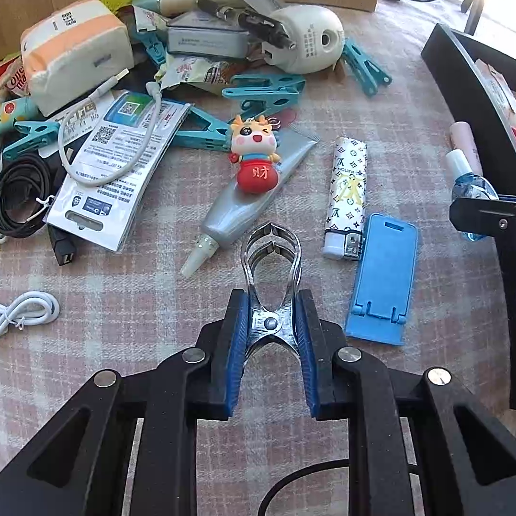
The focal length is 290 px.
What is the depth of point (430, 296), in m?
0.156
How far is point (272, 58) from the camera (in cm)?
17.1
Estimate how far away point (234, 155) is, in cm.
15.1
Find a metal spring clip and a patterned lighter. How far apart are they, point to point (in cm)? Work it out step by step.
Metal spring clip: pixel (271, 271), depth ≈ 15.4 cm
Patterned lighter: pixel (346, 193), depth ≈ 16.2 cm
Gap in the image plane ≈ 5.9 cm
Depth gap = 16.2 - 15.4 = 0.8 cm
Total distance = √(gap in the image plane² + depth gap²) = √(5.9² + 0.8²) = 6.0 cm
